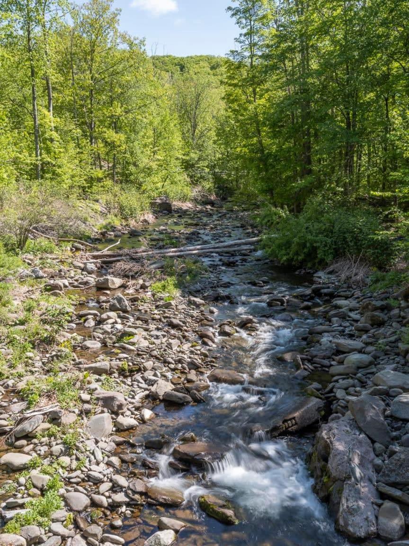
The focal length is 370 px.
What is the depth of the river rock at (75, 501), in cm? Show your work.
Endpoints: (64, 501), (90, 501)
True size ≈ 30.5 cm
Size in pixels = 90 - 64 = 26 px
Depth = focal length * true size / size in pixels = 370 * 30.5 / 26 = 434.0 cm
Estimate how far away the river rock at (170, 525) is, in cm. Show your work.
Endpoints: (157, 522), (185, 527)
True size ≈ 33.1 cm
Size in pixels = sqrt((185 - 157)^2 + (527 - 522)^2) = 28 px
Depth = focal length * true size / size in pixels = 370 * 33.1 / 28 = 437.4 cm
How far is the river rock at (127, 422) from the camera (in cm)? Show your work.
Endpoints: (114, 422), (137, 426)
True size ≈ 38.0 cm
Size in pixels = sqrt((137 - 114)^2 + (426 - 422)^2) = 23 px
Depth = focal length * true size / size in pixels = 370 * 38.0 / 23 = 611.3 cm
